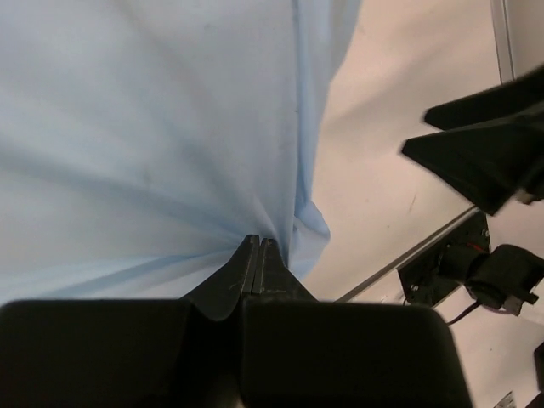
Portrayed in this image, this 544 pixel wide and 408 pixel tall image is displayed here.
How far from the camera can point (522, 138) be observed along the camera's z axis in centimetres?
20.8

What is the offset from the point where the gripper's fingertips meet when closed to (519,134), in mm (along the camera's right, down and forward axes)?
(161, -62, 58)

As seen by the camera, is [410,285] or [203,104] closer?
[203,104]

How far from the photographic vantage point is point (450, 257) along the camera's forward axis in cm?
53.7

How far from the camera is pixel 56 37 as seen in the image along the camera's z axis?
30.3 centimetres

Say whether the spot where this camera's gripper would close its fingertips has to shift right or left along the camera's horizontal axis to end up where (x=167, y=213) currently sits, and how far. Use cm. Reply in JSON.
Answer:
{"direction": "left", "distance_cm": 11.2}

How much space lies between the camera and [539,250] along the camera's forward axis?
682 millimetres

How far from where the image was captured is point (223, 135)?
14.97 inches

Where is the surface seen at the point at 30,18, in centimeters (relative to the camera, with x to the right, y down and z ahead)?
(-21.4, -16.7, 29.2)

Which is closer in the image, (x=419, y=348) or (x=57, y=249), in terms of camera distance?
(x=419, y=348)

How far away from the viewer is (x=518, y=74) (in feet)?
1.810

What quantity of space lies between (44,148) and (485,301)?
0.566m

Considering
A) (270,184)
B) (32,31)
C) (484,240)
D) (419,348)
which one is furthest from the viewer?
(484,240)

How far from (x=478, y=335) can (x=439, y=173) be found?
58.5 centimetres

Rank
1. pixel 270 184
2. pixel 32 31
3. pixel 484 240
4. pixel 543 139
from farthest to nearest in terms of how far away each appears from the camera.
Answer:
pixel 484 240, pixel 270 184, pixel 32 31, pixel 543 139

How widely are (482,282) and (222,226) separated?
0.368m

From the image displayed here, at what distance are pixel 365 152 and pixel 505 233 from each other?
14.66 inches

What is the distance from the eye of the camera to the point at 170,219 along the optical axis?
0.380 m

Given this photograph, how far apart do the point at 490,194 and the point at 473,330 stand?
0.550 m

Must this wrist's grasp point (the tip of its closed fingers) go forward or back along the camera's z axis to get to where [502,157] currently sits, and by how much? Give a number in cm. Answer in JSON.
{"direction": "forward", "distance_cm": 6.8}

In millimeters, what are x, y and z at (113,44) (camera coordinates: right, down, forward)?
(-154, -158, 321)

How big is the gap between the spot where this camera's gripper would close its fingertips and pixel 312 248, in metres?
0.318

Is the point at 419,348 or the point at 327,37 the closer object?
the point at 419,348

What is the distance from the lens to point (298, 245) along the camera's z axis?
1.473 ft

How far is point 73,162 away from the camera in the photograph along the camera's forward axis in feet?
1.083

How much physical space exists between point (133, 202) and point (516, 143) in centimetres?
34.2

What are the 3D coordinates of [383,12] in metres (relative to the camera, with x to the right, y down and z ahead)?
(0.143, -0.250, 0.424)
